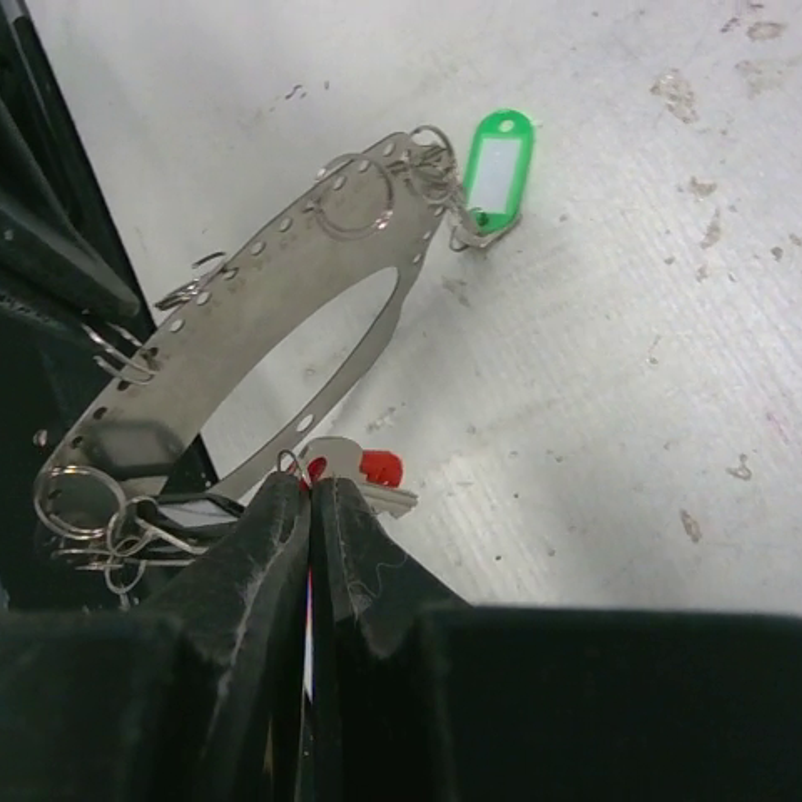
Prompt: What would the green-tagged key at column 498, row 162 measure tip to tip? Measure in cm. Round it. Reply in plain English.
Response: Measured along its longest side, the green-tagged key at column 498, row 162 is about 5 cm.

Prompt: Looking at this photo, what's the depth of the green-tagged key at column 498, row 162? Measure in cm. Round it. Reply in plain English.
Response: From the lens, the green-tagged key at column 498, row 162 is about 27 cm away.

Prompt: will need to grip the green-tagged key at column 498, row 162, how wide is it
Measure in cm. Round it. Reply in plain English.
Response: The real width of the green-tagged key at column 498, row 162 is roughly 2 cm.

